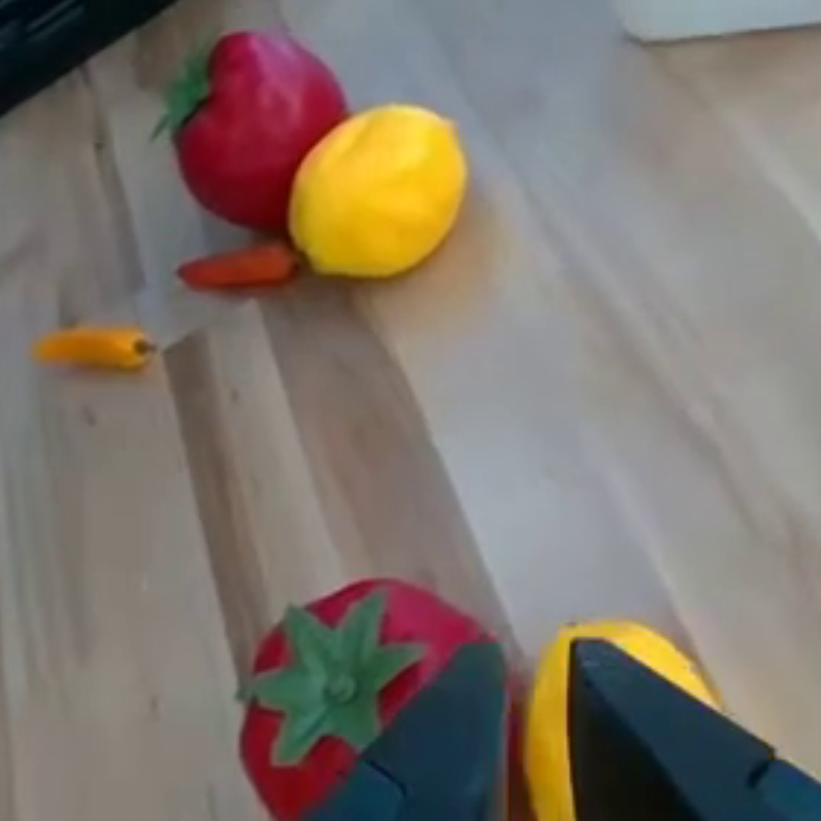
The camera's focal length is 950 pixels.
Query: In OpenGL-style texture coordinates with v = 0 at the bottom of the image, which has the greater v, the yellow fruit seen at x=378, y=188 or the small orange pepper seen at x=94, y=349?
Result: The yellow fruit
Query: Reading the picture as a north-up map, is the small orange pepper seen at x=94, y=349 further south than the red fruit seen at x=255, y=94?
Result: Yes
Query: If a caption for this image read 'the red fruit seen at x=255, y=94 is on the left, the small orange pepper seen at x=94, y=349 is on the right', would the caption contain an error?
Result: Yes
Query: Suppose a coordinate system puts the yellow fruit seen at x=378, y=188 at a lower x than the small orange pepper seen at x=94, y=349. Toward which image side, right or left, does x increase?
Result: Left
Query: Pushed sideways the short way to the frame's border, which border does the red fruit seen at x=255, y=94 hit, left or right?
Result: Left
